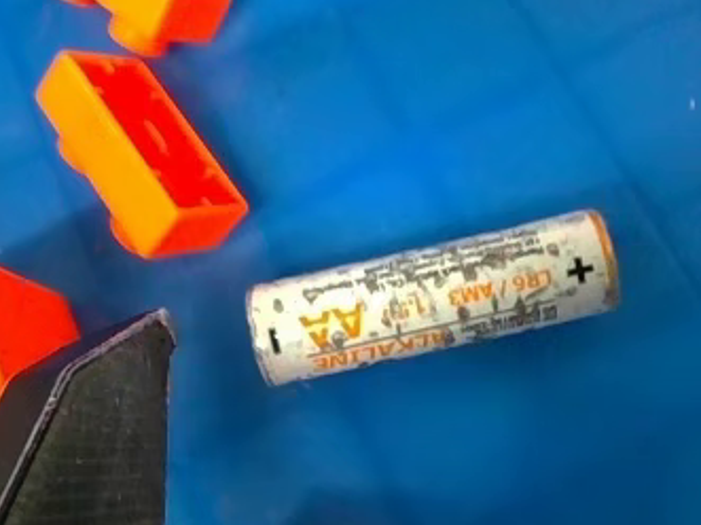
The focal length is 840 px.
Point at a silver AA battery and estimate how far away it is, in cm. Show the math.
Location: (433, 297)
Edge pixels: (253, 340), (614, 256)
Span in the image = √((614 - 253)² + (340 - 256)²) = 371 px
Real span ≈ 4.7 cm
Distance = focal length · real span / span in the image = 840 · 4.7 / 371 = 10.6 cm
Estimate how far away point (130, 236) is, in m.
0.113
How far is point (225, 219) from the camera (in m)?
0.119
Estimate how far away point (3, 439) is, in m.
0.072
